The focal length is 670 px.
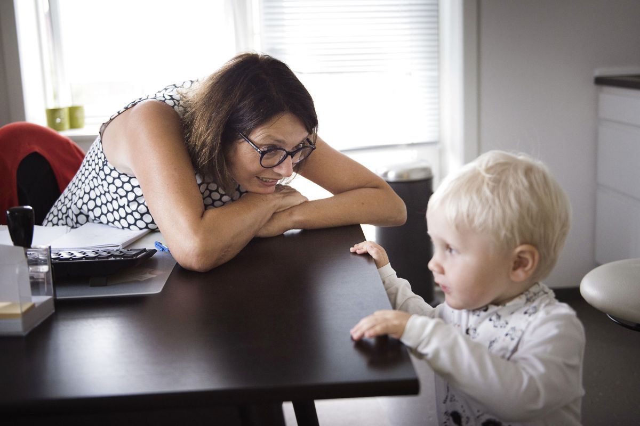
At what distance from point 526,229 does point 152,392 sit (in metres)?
0.60

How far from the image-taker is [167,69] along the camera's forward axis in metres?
3.38

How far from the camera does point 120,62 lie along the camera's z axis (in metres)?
3.37

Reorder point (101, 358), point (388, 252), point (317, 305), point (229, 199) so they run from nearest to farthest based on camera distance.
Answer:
point (101, 358), point (317, 305), point (229, 199), point (388, 252)

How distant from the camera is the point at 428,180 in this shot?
10.5ft

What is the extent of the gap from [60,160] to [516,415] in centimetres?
173

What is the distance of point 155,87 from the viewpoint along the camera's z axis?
11.1ft

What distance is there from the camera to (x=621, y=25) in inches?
130

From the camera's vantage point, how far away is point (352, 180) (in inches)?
71.4

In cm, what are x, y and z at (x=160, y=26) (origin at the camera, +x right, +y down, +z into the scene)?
(-79, -93, 333)

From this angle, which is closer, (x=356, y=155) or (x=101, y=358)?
(x=101, y=358)

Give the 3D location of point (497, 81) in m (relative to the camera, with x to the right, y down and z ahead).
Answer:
(0.88, -0.65, 3.31)

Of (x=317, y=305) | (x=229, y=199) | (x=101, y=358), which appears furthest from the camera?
(x=229, y=199)

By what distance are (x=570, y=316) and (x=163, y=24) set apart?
281 cm

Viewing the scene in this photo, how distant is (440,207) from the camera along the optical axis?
3.55 ft

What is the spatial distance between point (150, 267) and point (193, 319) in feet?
1.07

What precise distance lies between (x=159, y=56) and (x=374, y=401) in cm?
199

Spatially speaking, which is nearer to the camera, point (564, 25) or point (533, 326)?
point (533, 326)

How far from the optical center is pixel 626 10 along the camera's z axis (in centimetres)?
328

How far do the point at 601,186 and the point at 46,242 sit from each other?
2782mm

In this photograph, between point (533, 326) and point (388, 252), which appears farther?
point (388, 252)

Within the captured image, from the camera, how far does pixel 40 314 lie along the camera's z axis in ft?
3.48

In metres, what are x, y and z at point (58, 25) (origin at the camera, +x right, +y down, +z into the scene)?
(-1.28, -0.92, 3.29)
